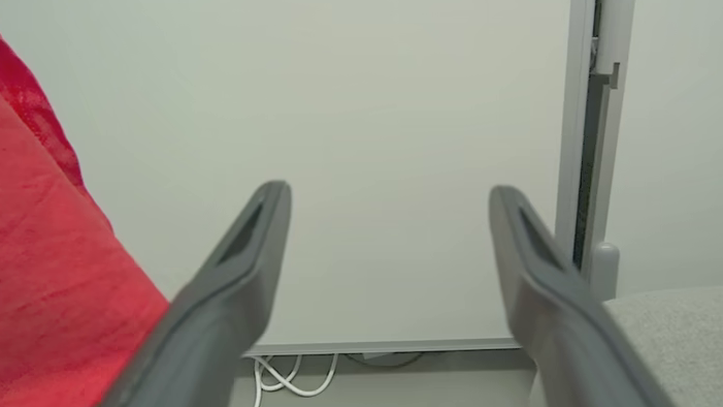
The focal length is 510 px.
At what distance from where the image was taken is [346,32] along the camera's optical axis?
629mm

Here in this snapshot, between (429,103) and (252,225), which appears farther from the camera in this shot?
(429,103)

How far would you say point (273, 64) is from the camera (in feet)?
2.140

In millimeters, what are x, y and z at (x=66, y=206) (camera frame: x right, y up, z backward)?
(-109, -1, -192)

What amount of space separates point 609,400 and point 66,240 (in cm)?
18.6

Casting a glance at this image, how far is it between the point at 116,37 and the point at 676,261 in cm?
84.3

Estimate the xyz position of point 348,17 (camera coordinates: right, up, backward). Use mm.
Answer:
(-18, 233, -620)

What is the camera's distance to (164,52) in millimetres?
657

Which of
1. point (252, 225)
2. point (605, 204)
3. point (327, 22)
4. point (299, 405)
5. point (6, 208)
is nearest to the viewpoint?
point (252, 225)

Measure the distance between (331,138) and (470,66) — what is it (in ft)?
0.683

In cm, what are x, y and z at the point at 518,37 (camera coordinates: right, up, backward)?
(19.6, 20.9, -61.4)

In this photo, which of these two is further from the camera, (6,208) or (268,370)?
(268,370)

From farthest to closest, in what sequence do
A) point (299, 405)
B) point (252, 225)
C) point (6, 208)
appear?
point (299, 405) → point (6, 208) → point (252, 225)

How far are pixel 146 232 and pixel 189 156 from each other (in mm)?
144

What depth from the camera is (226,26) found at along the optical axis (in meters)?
0.637

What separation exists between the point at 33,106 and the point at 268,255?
0.191m

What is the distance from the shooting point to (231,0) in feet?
2.048

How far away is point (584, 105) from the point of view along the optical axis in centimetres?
64.4

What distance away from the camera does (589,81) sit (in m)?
0.636

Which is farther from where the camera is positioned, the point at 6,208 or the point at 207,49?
the point at 207,49

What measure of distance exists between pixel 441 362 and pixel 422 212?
30.8 cm

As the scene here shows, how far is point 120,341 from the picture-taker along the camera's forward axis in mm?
191

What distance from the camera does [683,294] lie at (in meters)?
0.428
